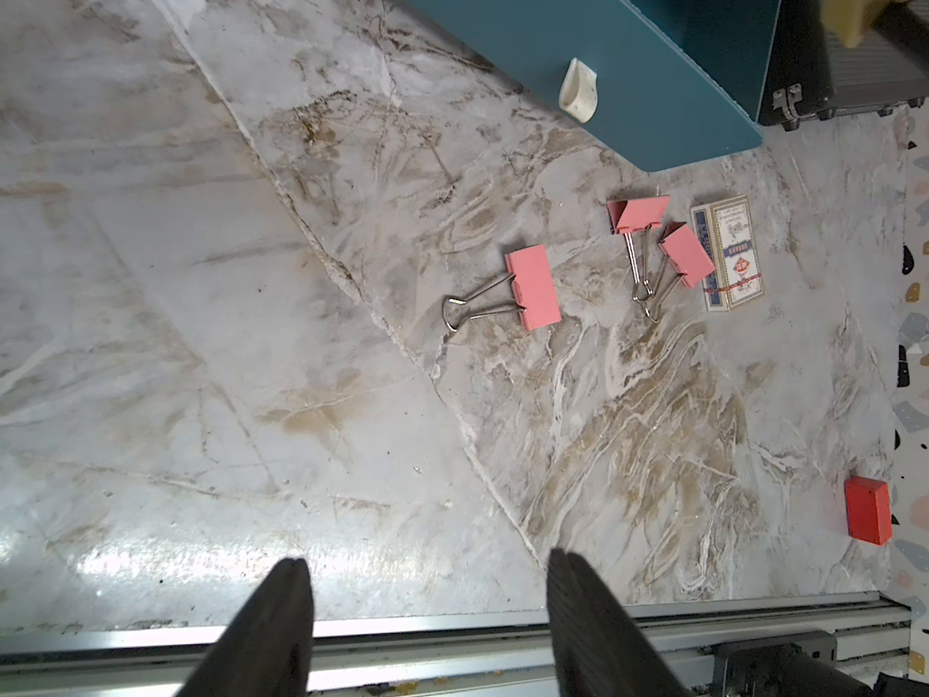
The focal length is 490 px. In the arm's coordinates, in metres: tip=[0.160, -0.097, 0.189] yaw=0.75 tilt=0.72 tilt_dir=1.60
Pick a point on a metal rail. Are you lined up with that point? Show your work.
Metal rail: at (42, 642)
Spot straight below the gripper: (255, 425)
Error right in the picture ≈ -0.086 m
Error up in the picture ≈ -0.077 m
Picture right, in the arm's axes = (cos(yaw), sin(yaw)) = (cos(0.75), sin(0.75)) = (0.732, 0.682)
Picture up, in the arm's axes = (-sin(yaw), cos(yaw)) = (-0.682, 0.732)
Move = error right × picture right + error up × picture up = -0.086 × (0.732, 0.682) + (-0.077) × (-0.682, 0.732) = (-0.010, -0.115) m
Target = tip + move = (0.160, -0.097) + (-0.010, -0.115) = (0.150, -0.212) m
Length of the move = √((-0.010)² + (-0.115)²) = 0.115 m
Lined up (within 0.02 m)? 0.115 ≥ 0.02, so no
